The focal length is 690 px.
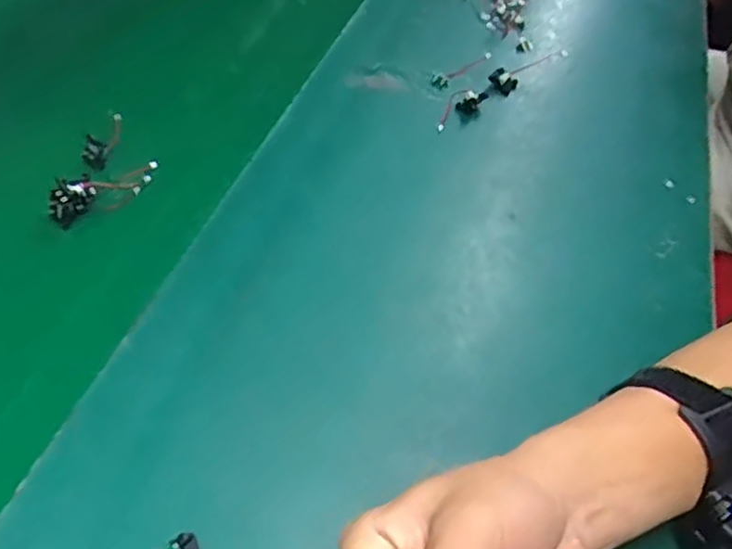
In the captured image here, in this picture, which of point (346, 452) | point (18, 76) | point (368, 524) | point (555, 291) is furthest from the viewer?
point (18, 76)

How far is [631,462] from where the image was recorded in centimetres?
29.4

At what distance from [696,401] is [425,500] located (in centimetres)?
14.5

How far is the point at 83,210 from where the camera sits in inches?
19.05

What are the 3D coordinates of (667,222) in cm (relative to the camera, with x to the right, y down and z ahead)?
(21.7, -3.8, 49.5)

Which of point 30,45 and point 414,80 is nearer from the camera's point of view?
point 414,80

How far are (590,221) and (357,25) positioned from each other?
1.021ft

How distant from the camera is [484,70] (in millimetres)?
606

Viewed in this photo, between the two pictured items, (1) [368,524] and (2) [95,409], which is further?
(2) [95,409]

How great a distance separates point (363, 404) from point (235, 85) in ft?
4.477

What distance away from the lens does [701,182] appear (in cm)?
51.5

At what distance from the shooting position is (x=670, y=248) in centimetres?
46.9

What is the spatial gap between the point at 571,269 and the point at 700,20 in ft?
1.300

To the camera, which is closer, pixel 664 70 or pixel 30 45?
pixel 664 70

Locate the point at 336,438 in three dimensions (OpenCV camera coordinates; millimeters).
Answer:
(-19, 104, 439)

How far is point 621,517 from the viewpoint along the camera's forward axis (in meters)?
0.284

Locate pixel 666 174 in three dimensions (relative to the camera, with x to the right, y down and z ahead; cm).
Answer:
(23.3, -7.7, 53.4)

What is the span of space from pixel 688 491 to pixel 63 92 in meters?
0.745

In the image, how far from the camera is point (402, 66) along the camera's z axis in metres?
0.618

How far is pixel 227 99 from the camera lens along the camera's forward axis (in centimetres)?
158.7

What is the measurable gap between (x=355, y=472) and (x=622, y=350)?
0.634 feet

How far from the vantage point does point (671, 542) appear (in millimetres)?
322

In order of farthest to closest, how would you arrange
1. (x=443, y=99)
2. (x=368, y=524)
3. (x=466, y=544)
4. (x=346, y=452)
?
(x=443, y=99), (x=346, y=452), (x=368, y=524), (x=466, y=544)
